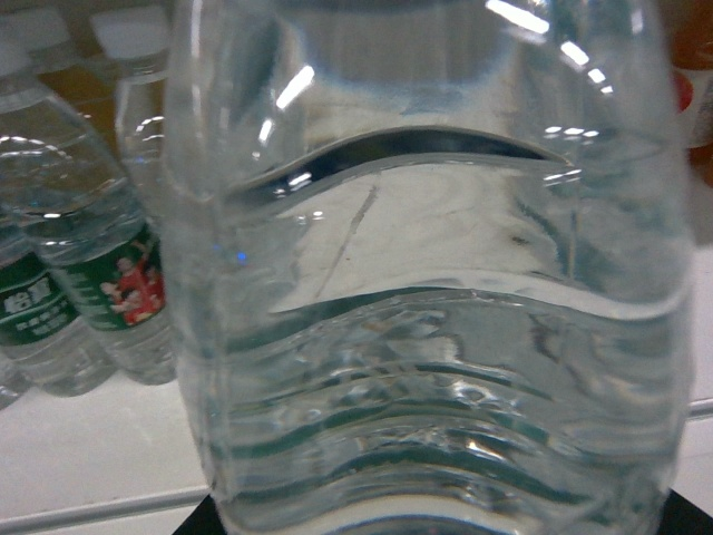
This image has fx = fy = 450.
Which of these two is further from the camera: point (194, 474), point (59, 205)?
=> Point (194, 474)
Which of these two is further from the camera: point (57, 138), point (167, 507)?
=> Point (167, 507)
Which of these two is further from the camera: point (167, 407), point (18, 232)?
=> Point (167, 407)
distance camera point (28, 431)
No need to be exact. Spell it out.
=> Thirty centimetres
